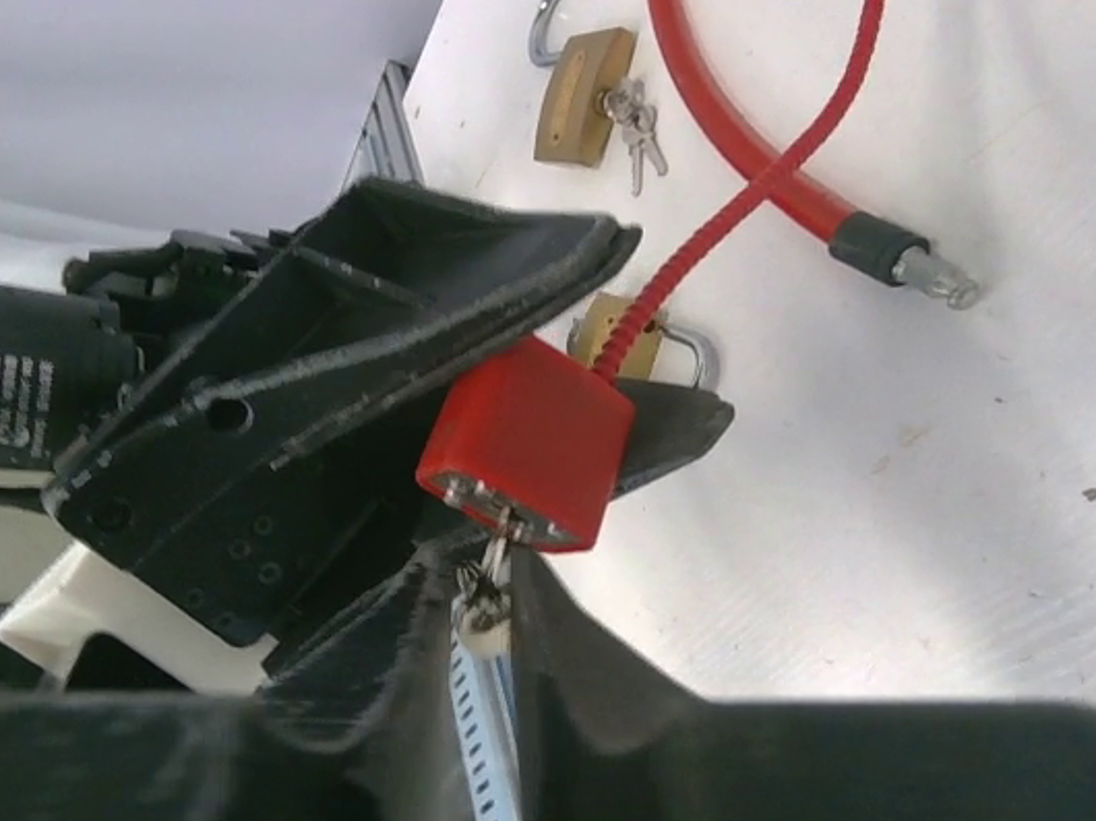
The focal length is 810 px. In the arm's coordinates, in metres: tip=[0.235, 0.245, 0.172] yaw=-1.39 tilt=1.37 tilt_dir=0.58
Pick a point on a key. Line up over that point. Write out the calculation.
Key: pixel (491, 565)
Going straight down, the gripper lands at: (985, 589)
Offset right in the image ≈ 0.007 m, after correcting for the viewing angle (in raw pixels, the point is left of the landing spot)
Offset up in the image ≈ -0.003 m
Image right, in the arm's axes = (cos(yaw), sin(yaw)) = (cos(-1.39), sin(-1.39)) = (0.180, -0.984)
Image up, in the arm's axes = (-sin(yaw), cos(yaw)) = (0.984, 0.180)
Move = offset right * image right + offset up * image up = 0.007 * (0.180, -0.984) + (-0.003) * (0.984, 0.180) = (-0.002, -0.007) m
New position = tip + move = (0.235, 0.245) + (-0.002, -0.007) = (0.233, 0.238) m
Length of the move = sqrt((-0.002)^2 + (-0.007)^2) = 0.007 m
Lined up already (within 0.02 m)? 0.007 < 0.02, so yes
